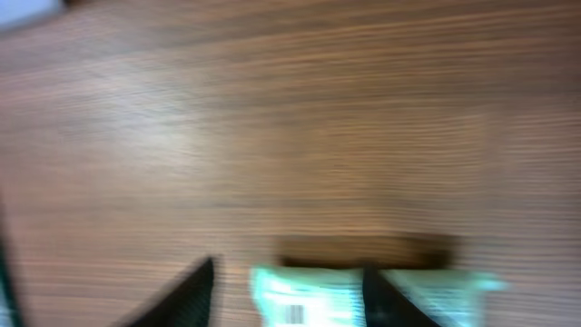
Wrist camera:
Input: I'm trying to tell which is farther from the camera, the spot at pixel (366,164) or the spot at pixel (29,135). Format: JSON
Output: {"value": "spot at pixel (29,135)"}
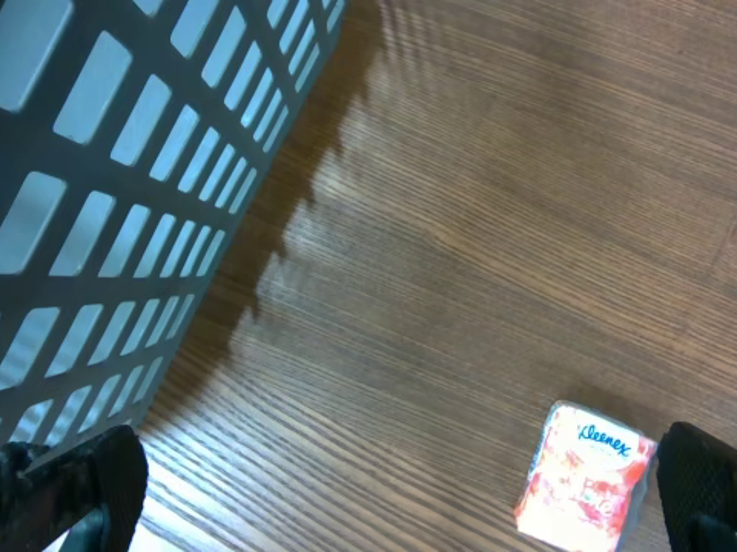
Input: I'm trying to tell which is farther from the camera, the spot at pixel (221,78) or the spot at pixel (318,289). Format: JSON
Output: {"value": "spot at pixel (318,289)"}
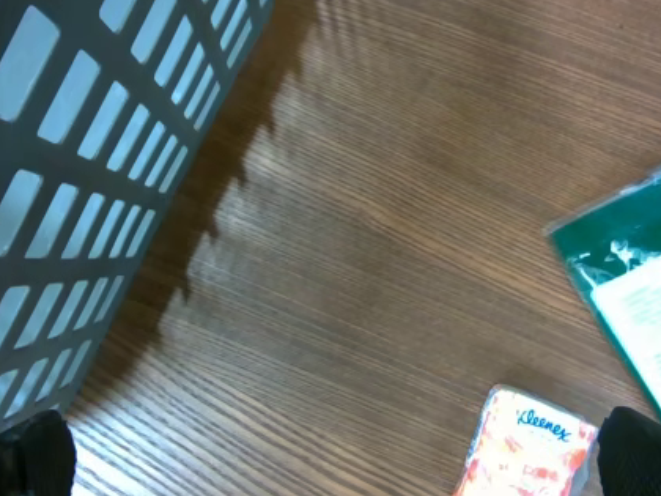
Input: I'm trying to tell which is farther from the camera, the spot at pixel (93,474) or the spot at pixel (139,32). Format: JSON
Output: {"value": "spot at pixel (93,474)"}
